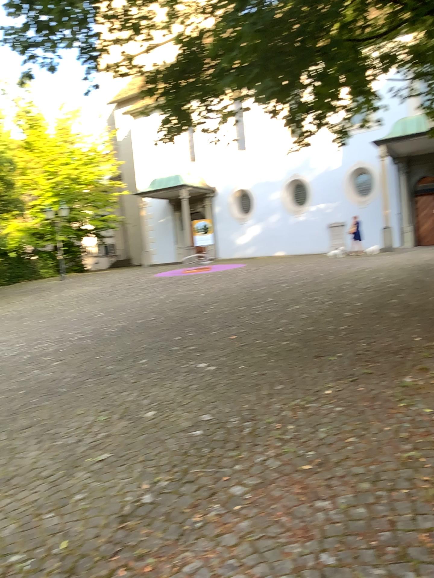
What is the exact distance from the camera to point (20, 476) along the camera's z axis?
3.09 metres

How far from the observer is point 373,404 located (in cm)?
347

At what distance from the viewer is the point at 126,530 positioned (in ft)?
7.56

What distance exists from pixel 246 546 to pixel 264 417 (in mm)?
1442

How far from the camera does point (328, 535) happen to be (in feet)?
6.80

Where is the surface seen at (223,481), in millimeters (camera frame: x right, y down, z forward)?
(43, 1096, 2652)

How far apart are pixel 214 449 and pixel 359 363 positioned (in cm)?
209

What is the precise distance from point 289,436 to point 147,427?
44.0 inches

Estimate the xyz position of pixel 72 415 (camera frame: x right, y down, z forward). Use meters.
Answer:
(-1.23, 1.14, 4.12)

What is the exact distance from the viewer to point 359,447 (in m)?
2.82

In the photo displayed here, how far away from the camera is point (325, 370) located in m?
4.53

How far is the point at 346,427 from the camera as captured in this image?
10.3ft

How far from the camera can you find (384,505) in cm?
221

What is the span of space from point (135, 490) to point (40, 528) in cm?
51

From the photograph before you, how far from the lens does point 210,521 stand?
2.29 metres

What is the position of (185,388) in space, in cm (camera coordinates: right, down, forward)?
(-29, 99, 448)
